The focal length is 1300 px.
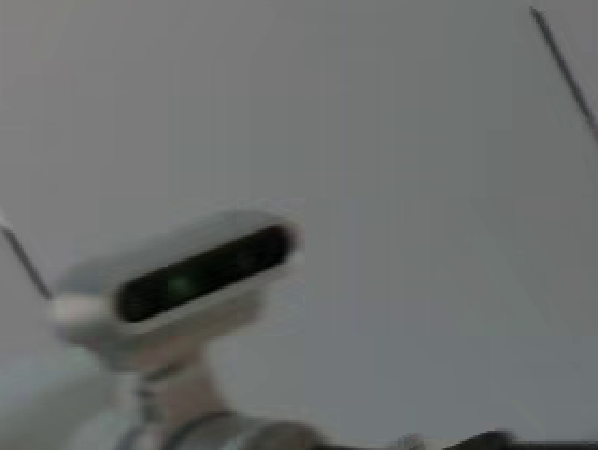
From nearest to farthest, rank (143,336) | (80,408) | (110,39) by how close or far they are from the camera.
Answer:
(143,336) < (80,408) < (110,39)

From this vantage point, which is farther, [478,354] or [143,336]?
[478,354]

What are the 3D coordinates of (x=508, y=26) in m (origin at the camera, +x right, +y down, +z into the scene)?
(0.152, -0.144, 0.948)

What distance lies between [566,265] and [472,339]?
0.093m

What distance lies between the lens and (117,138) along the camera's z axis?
0.872m

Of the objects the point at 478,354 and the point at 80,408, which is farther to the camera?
the point at 478,354

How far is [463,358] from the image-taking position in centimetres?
93.5

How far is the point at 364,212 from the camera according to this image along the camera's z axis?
91.7 cm

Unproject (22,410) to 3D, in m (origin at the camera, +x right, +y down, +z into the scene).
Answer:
(-0.121, 0.083, 0.595)

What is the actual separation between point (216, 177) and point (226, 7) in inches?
4.46

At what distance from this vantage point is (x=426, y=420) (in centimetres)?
92.7

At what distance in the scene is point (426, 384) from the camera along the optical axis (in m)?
0.927

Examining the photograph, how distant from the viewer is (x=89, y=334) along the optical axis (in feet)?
1.633

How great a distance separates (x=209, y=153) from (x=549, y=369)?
296 mm

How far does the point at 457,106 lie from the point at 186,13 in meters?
0.200

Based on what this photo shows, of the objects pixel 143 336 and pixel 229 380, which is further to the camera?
pixel 229 380

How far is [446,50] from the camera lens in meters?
0.935

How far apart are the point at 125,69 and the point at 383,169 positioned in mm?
186

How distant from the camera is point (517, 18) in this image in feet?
3.116

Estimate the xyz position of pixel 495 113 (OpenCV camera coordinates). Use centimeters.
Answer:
(14.3, -8.2, 94.4)

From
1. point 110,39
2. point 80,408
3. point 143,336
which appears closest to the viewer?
point 143,336

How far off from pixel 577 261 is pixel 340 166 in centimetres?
19.6

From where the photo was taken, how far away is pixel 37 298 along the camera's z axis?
85.1 centimetres
